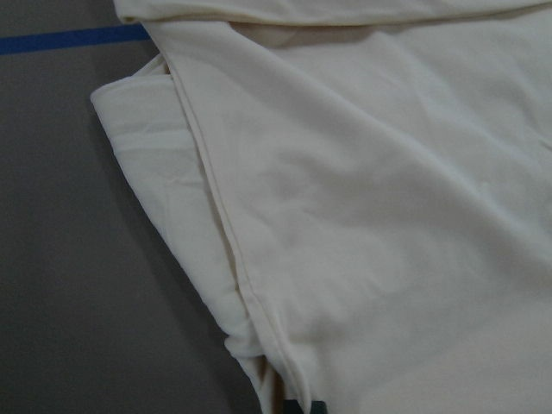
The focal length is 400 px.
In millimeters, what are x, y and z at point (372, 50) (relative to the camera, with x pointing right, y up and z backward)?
(51, 84, -212)

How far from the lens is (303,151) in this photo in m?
0.18

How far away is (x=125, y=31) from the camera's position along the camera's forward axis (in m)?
0.21

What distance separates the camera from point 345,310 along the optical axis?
0.17 m

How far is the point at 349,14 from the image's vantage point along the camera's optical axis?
0.691 feet

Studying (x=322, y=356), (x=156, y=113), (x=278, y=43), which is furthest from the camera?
(x=278, y=43)

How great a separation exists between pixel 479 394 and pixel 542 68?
0.562ft

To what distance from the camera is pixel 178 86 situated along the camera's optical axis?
18.9 cm

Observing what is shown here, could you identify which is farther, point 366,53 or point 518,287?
point 366,53

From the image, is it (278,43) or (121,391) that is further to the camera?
(278,43)

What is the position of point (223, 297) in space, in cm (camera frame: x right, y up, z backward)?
(-2.2, -3.6, -16.5)

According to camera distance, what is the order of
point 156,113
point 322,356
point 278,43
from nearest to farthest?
point 322,356 → point 156,113 → point 278,43

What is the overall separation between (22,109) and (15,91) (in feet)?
0.04

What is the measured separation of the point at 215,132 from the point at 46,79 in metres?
0.10

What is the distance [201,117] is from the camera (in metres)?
0.18

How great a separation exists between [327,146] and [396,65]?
6.5 centimetres

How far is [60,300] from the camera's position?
6.84 inches

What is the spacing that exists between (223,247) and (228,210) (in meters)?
0.02

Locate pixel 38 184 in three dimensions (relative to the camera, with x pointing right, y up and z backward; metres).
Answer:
(-0.111, 0.012, -0.187)

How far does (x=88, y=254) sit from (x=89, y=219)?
0.02 m

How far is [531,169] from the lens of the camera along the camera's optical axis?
0.20m

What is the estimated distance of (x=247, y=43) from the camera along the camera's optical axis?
19.4cm

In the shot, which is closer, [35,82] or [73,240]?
[73,240]
